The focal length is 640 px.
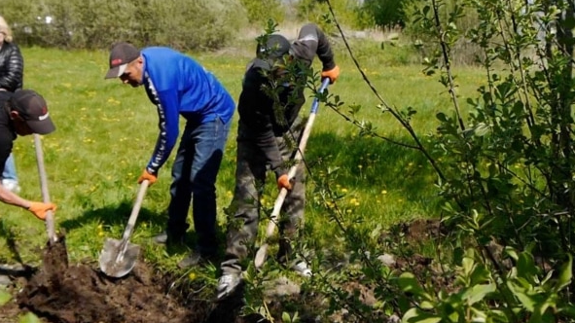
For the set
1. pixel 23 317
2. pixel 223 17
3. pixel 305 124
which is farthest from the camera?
pixel 223 17

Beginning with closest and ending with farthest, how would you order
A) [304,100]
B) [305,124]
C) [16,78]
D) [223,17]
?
[304,100] < [305,124] < [16,78] < [223,17]

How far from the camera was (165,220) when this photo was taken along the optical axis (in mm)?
5637

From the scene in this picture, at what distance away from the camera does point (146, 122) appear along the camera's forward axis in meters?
9.59

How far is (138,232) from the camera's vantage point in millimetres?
5358

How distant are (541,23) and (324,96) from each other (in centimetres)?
101

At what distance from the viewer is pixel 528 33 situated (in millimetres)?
2360

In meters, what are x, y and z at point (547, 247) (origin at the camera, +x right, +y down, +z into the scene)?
(0.88, 0.29, 2.17)

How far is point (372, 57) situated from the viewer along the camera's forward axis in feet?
53.7

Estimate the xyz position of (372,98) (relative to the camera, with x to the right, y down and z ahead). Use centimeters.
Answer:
(139, -103, 1050)

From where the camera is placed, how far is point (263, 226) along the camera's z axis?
5.28 metres

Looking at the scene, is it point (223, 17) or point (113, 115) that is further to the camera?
point (223, 17)

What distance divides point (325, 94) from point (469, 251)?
1.03 m

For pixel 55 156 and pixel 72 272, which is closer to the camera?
pixel 72 272

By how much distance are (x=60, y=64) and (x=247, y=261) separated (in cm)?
1917

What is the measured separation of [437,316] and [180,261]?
13.0ft

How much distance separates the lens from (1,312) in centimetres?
448

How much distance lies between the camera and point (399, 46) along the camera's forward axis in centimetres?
257

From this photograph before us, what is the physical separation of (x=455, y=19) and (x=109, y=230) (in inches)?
156

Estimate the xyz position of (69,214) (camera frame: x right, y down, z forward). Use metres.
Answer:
(-2.02, 0.49, 6.00)

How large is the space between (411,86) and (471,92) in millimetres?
3984

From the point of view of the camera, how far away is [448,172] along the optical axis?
223 cm

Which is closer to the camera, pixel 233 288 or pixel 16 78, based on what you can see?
pixel 233 288
